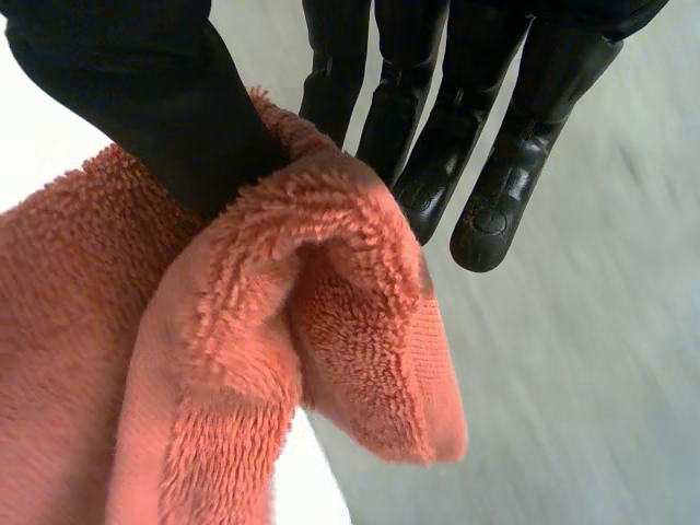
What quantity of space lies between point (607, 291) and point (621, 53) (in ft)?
1.04

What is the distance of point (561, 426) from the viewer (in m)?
0.60

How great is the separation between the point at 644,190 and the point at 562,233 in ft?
0.38

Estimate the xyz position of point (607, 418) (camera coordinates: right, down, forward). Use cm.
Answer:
(35.9, 21.9, 58.7)

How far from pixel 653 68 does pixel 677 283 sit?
286 millimetres

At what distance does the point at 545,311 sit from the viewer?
1.959 feet

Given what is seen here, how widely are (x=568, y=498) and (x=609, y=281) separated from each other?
1.017ft

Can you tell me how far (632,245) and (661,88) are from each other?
20.9 centimetres

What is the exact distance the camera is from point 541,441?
0.60 m

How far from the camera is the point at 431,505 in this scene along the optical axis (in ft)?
2.09

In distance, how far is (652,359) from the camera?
57.4 cm

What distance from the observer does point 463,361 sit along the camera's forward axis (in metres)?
0.62

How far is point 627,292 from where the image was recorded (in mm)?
576

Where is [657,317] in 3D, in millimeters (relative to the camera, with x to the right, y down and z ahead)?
(417, 79, 570)

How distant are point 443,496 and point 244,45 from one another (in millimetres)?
750

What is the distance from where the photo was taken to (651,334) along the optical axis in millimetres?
573

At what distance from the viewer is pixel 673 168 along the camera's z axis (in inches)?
22.09

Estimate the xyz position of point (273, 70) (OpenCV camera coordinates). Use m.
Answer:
(-0.111, -0.290, 0.661)
